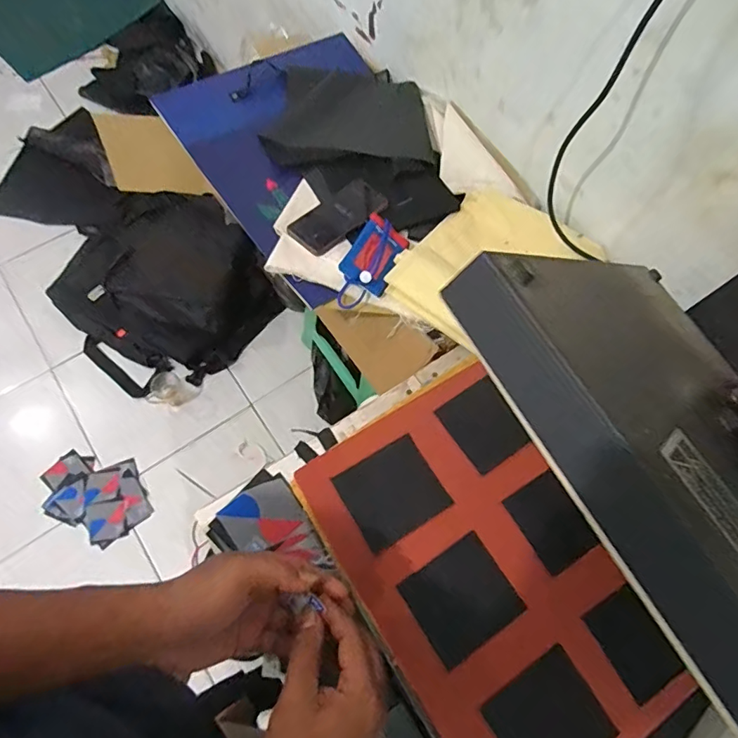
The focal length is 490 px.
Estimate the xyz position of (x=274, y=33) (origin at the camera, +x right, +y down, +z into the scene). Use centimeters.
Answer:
(-18.6, -66.0, 97.1)

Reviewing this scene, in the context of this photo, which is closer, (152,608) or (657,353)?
(152,608)

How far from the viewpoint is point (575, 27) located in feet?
2.114

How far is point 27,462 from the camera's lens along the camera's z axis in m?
1.242

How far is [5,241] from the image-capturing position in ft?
4.842

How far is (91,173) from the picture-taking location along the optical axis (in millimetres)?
1498

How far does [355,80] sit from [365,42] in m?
0.149

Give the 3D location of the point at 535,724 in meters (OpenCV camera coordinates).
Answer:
(0.154, 0.330, 0.458)

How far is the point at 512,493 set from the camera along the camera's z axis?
1.745 ft

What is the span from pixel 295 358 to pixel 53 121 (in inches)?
47.46

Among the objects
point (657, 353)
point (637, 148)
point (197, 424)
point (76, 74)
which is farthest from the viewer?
point (76, 74)

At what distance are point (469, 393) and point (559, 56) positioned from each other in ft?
1.625

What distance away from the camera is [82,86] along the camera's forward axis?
5.485ft

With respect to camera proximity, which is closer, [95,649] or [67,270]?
[95,649]

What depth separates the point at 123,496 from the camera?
122.5 cm

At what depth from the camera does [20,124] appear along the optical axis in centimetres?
163.8

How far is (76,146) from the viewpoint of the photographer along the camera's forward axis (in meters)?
1.516

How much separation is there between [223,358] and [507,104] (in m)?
0.935

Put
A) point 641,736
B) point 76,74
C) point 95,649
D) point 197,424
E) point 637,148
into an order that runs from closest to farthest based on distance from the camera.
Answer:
point 95,649 → point 641,736 → point 637,148 → point 197,424 → point 76,74

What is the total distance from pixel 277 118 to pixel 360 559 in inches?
29.91

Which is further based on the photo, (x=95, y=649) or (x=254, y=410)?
(x=254, y=410)

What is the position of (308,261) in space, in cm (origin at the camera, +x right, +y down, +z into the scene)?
(-9.4, -16.9, 77.3)

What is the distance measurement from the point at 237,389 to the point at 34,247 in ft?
2.507
